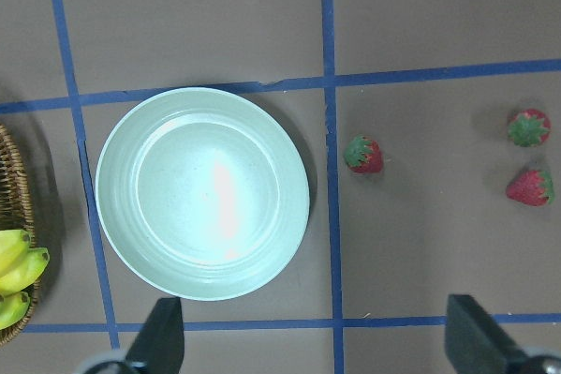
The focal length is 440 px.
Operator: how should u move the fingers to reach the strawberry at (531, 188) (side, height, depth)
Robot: right by 194mm, up by 4mm, forward by 220mm
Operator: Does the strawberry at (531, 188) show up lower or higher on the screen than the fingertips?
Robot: higher
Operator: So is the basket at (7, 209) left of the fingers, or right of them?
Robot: left
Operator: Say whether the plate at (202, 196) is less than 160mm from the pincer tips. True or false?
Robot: false
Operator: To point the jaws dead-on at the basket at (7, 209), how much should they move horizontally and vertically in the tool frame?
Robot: left by 289mm, down by 27mm
